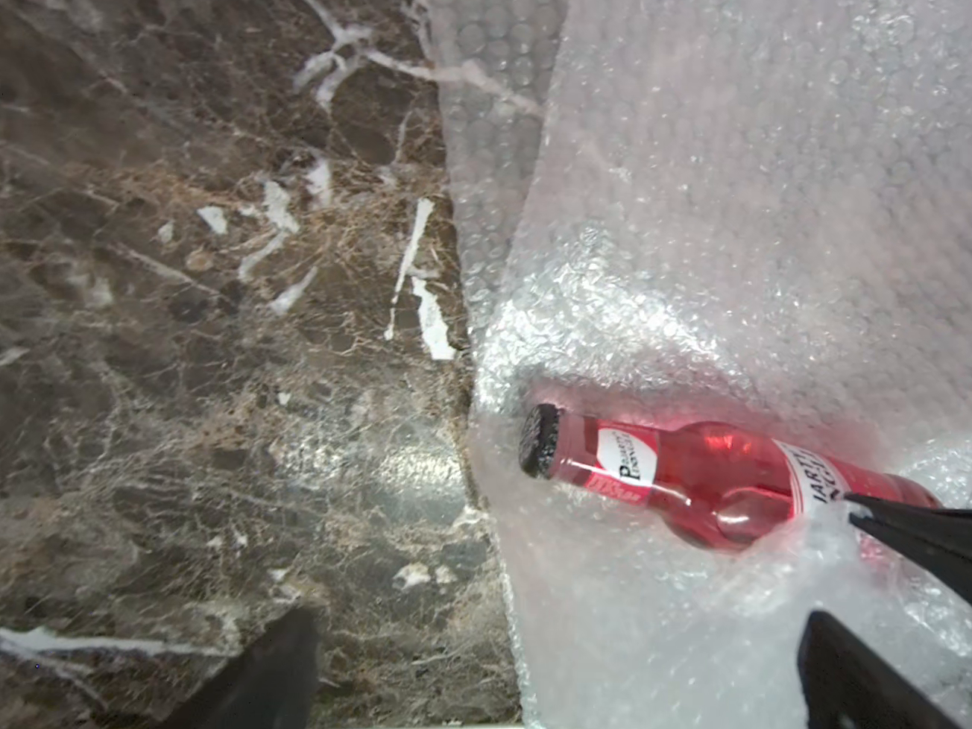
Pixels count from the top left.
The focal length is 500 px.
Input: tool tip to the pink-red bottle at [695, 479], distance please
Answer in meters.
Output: approx 0.123 m
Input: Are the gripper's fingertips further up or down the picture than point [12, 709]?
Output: up
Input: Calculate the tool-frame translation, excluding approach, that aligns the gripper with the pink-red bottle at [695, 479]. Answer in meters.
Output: right by 0.057 m; down by 0.048 m
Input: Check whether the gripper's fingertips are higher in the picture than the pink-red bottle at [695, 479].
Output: no
